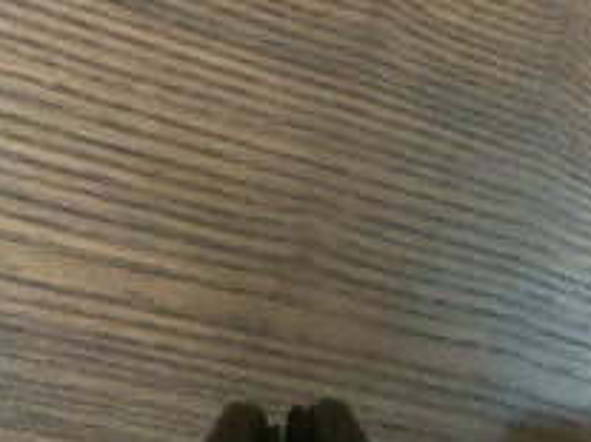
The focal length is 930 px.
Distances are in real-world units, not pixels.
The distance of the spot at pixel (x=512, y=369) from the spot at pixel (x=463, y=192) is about 35 millimetres.
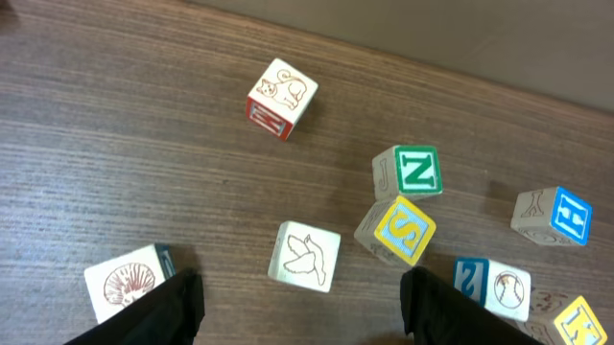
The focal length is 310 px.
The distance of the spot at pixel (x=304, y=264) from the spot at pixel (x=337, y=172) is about 72 millimetres.
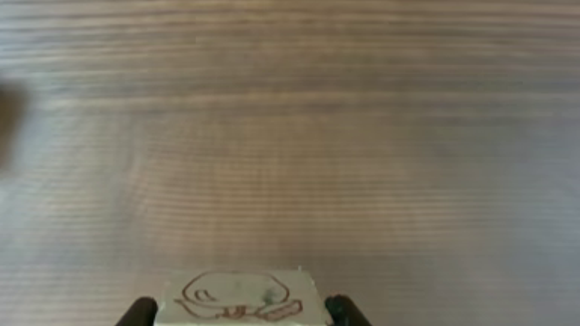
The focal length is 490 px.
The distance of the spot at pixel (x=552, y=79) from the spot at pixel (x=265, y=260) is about 111 millimetres.
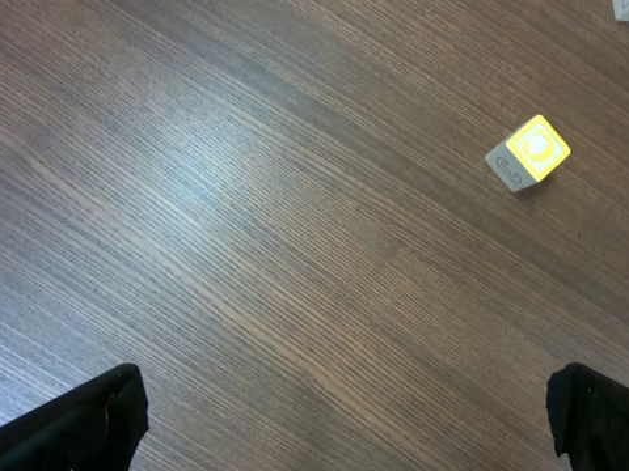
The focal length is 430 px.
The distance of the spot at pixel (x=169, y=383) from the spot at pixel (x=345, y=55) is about 223 millimetres.
